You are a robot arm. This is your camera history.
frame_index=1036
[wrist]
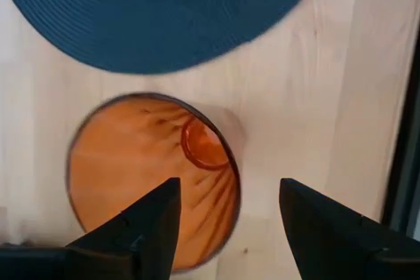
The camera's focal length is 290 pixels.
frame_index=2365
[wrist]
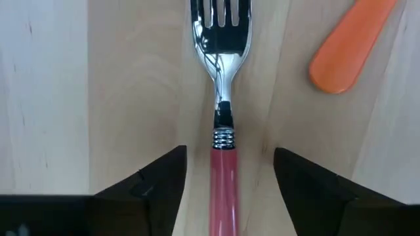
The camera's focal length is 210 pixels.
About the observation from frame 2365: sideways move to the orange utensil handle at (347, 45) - 4.7 cm to the right
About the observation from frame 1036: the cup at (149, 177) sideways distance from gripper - 6.0 cm to the left
